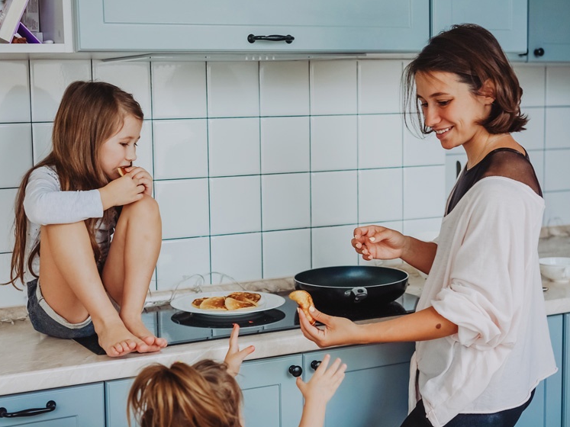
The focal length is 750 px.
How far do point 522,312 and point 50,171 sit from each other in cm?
113

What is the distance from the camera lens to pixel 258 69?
2.30 meters

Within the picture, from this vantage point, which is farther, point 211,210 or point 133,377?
point 211,210

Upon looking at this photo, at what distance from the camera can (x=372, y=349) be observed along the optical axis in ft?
6.38

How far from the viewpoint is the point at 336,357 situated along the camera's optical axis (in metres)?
1.91

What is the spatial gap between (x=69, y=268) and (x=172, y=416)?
0.66 m

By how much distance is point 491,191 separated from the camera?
1.48 m

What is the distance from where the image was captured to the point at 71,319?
5.93ft

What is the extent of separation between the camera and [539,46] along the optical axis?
7.76 ft

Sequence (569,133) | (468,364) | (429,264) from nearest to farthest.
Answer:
(468,364), (429,264), (569,133)

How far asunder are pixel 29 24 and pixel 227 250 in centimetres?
87

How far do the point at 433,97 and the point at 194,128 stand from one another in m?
0.87

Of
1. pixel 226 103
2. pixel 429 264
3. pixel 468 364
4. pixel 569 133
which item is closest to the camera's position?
pixel 468 364

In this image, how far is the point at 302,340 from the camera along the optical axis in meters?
1.84

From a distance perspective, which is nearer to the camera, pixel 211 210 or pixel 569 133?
pixel 211 210

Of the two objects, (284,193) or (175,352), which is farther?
(284,193)

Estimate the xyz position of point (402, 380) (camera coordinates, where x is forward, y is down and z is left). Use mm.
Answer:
(2003, 443, -312)

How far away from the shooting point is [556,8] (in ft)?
7.89

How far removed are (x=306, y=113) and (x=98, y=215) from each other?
89 cm

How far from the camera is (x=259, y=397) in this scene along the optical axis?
1.82 metres

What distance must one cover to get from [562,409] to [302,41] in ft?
4.27

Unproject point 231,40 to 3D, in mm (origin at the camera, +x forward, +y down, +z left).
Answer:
(1884, -432, 134)

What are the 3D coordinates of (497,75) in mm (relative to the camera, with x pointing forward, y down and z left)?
(1540, -281, -433)
